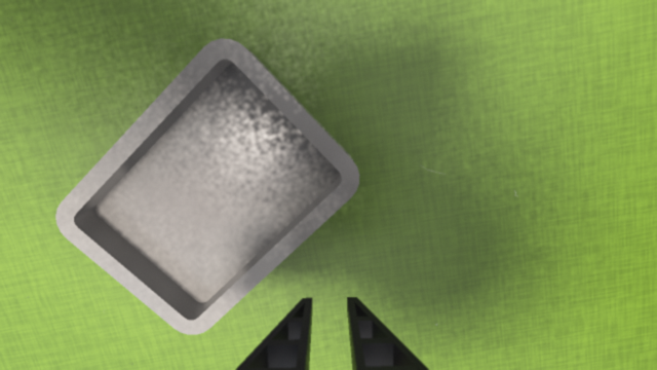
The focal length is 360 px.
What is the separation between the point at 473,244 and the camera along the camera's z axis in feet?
0.52

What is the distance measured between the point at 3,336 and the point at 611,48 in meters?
0.29

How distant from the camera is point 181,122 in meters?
0.14

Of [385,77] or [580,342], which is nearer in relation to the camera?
[385,77]

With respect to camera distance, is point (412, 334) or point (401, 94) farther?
point (412, 334)

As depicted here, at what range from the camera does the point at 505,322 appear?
0.543ft

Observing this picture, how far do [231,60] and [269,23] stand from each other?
2.5cm

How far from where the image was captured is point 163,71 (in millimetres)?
140

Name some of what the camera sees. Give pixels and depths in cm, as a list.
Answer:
- tray [208, 189]: 14.7 cm

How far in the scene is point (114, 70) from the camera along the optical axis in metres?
0.14

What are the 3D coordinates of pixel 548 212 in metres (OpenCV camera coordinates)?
(0.095, 0.012, 0.155)

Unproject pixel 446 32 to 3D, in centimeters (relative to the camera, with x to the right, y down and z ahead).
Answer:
(4.5, -5.9, 13.8)

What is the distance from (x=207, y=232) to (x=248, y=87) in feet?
0.20

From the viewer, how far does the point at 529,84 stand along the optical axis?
143 mm

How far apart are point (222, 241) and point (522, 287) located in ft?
0.44

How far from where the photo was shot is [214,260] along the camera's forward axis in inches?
6.05

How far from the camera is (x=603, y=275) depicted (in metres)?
0.16
